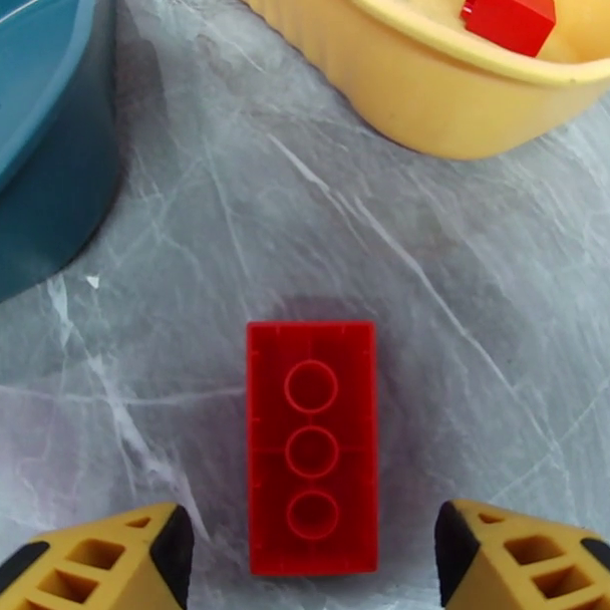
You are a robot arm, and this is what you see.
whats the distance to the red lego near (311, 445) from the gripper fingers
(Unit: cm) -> 1.9 cm
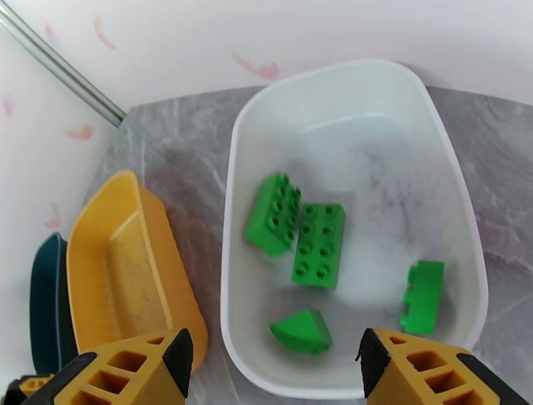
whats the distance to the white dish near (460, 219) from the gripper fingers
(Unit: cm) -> 13.0 cm
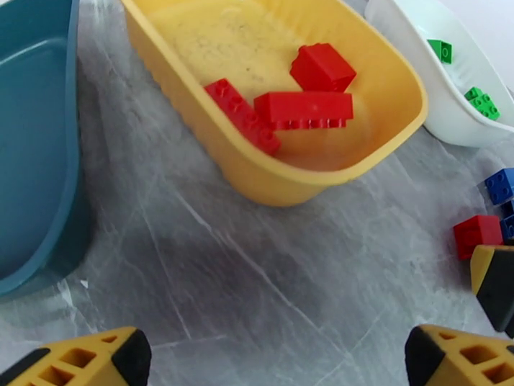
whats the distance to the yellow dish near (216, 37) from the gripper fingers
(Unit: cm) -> 24.4 cm
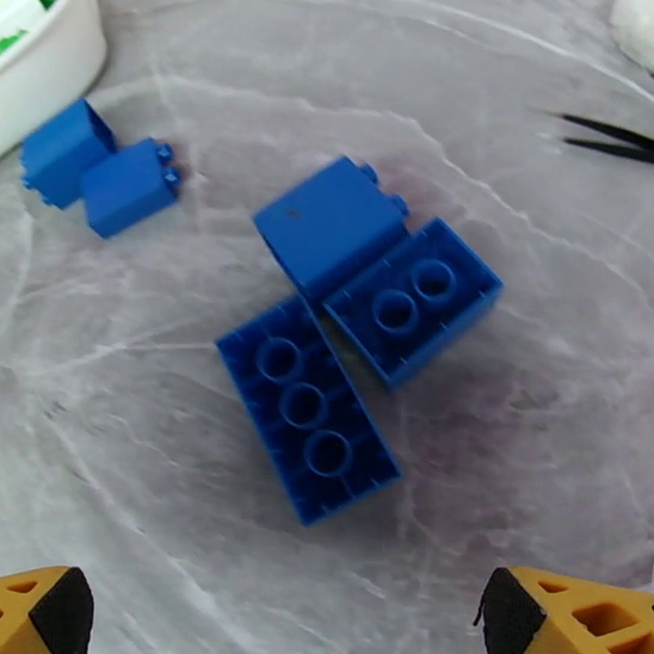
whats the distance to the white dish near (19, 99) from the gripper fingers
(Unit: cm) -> 26.4 cm
